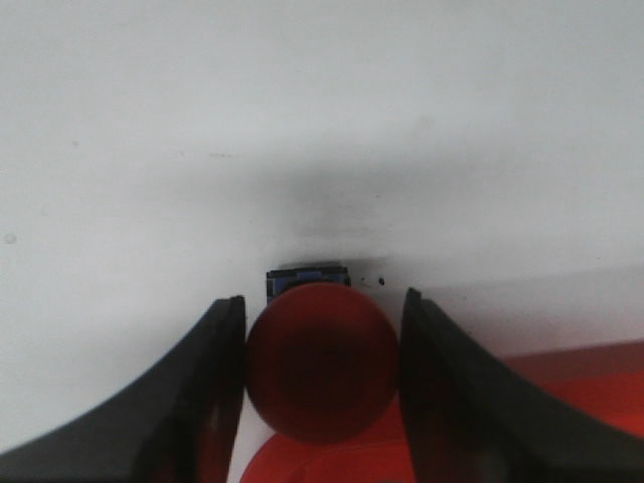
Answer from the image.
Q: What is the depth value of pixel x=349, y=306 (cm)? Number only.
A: 11.6
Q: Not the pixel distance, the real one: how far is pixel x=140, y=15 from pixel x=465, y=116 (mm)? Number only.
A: 135
